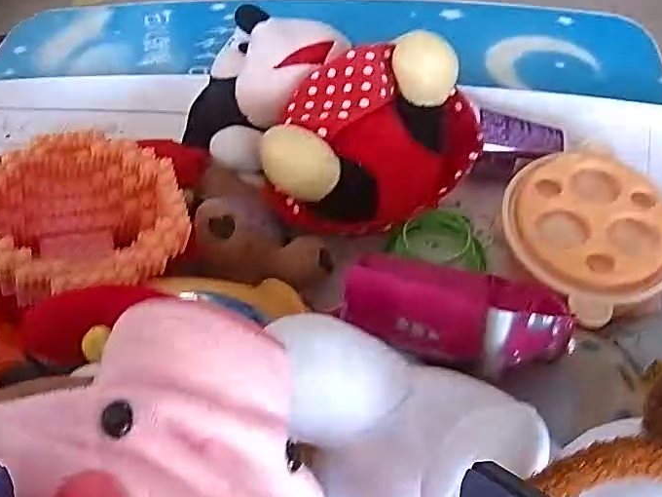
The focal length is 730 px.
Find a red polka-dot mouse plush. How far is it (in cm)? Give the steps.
Position in the image: (380, 131)
Opposite edges: (340, 55), (396, 224)
Size in pixels = sqrt((396 - 340)**2 + (224 - 55)**2) = 178 px
Real size ~ 9.8 cm
Distance = focal length * real size / size in pixels = 730 * 9.8 / 178 = 40.2 cm
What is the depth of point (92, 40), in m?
0.61
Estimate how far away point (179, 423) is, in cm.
17.2
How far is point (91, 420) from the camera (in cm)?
17.2
